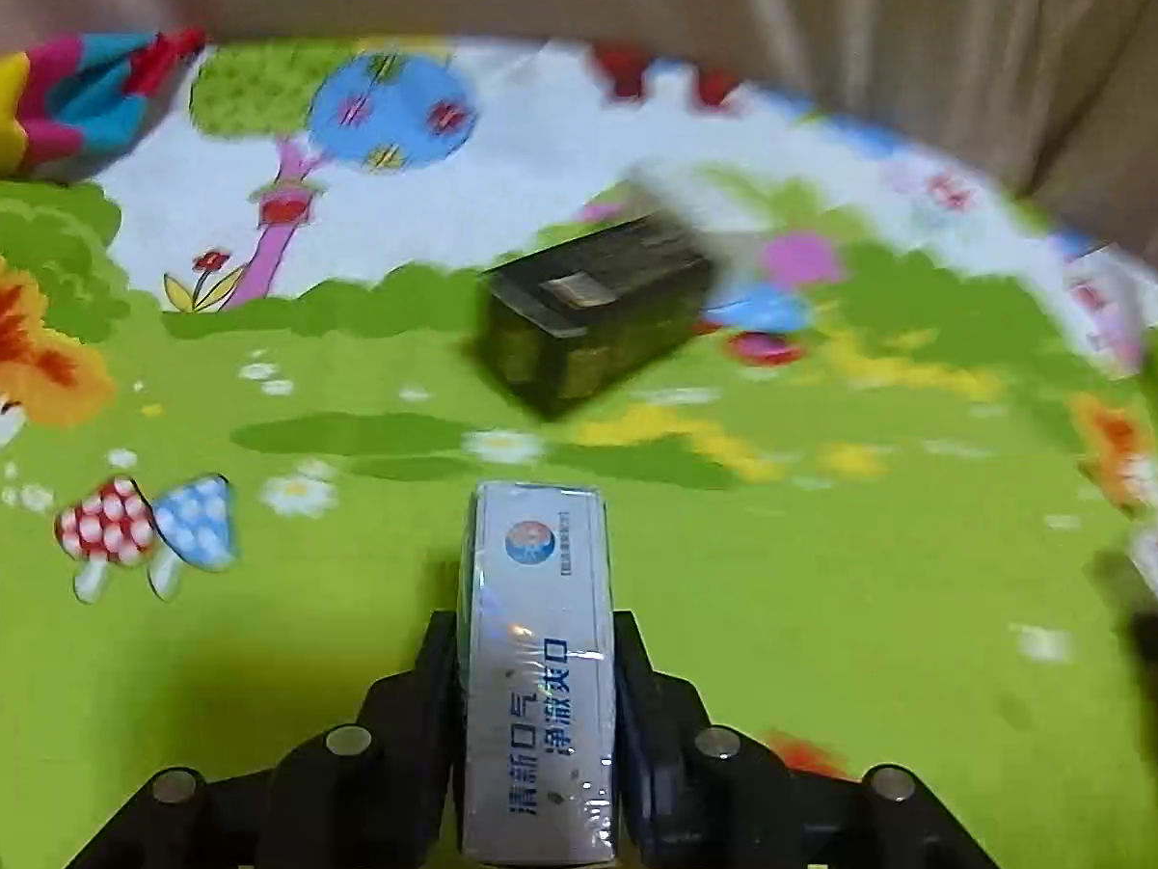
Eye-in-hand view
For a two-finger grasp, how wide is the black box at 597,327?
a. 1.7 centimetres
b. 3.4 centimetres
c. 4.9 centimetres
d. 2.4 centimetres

c.

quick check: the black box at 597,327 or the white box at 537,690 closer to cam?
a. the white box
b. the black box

a.

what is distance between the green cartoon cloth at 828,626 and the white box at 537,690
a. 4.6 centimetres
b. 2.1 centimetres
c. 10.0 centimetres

c.

